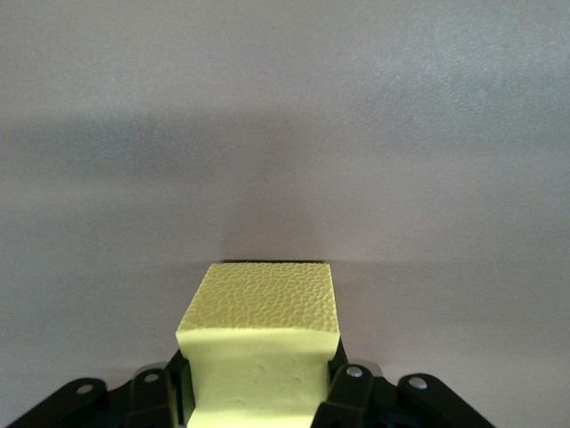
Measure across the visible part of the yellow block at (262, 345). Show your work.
Actual span ≈ 5.7 cm
Endpoints: (179, 345), (337, 345)
Span in the image = 337 − 179 = 158 px
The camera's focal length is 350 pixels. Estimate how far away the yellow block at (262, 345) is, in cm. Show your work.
Depth = focal length × actual span / span in the image = 350 × 5.7 / 158 = 12.6 cm
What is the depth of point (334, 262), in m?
0.181
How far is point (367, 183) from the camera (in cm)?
16.9
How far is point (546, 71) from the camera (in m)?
0.150
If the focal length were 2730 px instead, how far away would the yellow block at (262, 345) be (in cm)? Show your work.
Depth = focal length × actual span / span in the image = 2730 × 5.7 / 158 = 98.5 cm
